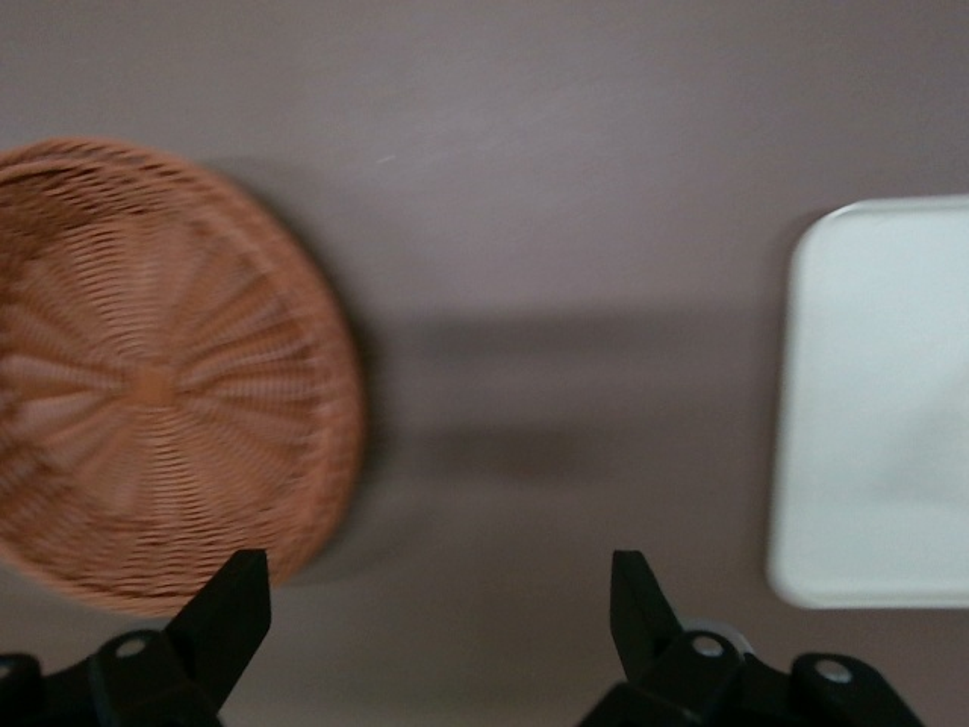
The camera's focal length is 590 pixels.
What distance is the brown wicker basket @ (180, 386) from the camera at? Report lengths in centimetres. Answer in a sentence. The distance from the camera to the brown wicker basket @ (180, 386) is 38.3 cm.
